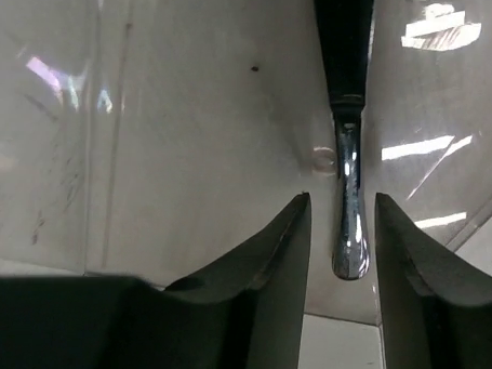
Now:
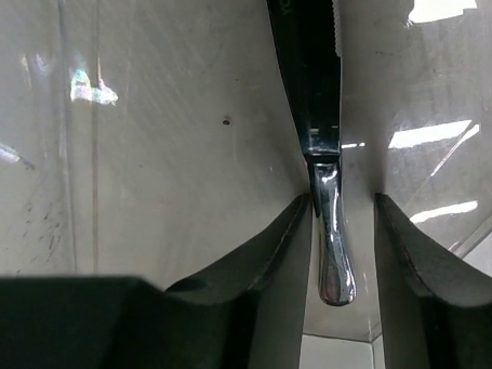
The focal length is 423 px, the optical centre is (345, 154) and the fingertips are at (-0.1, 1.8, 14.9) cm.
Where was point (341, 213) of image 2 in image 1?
[359, 175]
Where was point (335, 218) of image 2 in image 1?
[354, 179]
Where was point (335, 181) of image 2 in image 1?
[354, 142]
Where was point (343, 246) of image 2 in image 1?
[359, 209]
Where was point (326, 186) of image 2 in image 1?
[346, 143]
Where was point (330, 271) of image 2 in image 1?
[344, 239]
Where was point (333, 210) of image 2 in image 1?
[352, 171]
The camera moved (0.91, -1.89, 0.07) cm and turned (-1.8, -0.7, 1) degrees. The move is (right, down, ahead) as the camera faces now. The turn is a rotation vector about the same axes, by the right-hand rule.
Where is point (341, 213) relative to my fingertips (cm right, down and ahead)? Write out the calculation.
Same point in image 1: (359, 175)
Lens distortion: small
Corrected for the turn = (359, 175) rotated by (1.8, 0.7, -1) degrees = (364, 161)
Parallax in y = 161 - 213 = -52 px
Pixels from centre = 161 - 154 = 7 px
Depth = (focal length × move down - pixels from centre × move ahead) / parallax = (423 × (-1.89) - 7 × 0.07) / (-52) = (-799.47 - 0.49) / (-52) = -799.96 / (-52) = 15.4 cm
Right of the camera = (x - centre x) × depth / focal length = (341 - 345) × 15.4 / 423 = -0.1 cm
Down from the camera = (y - centre y) × depth / focal length = (213 - 154) × 15.4 / 423 = 2.1 cm
Offset = (right, down, depth) - fingertips = (-0.1, 2.1, 15.4) - (-0.1, 1.8, 14.9) = (0.0, 0.3, 0.5) cm
Is that point where the fingertips would close? yes
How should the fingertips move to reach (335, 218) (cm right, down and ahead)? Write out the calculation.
Same point in image 1: (354, 179)
Lens distortion: small
Corrected for the turn = (354, 179) rotated by (1.8, 0.7, -1) degrees = (359, 165)
Parallax in y = 165 - 218 = -53 px
Pixels from centre = 165 - 154 = 11 px
Depth = (focal length × move down - pixels from centre × move ahead) / parallax = (423 × (-1.89) - 11 × 0.07) / (-53) = (-799.47 - 0.77) / (-53) = -800.24 / (-53) = 15.1 cm
Right of the camera = (x - centre x) × depth / focal length = (335 - 345) × 15.1 / 423 = -0.4 cm
Down from the camera = (y - centre y) × depth / focal length = (218 - 154) × 15.1 / 423 = 2.3 cm
Offset = (right, down, depth) - fingertips = (-0.4, 2.3, 15.1) - (-0.1, 1.8, 14.9) = (-0.3, 0.5, 0.2) cm
Is that point where the fingertips would close? yes
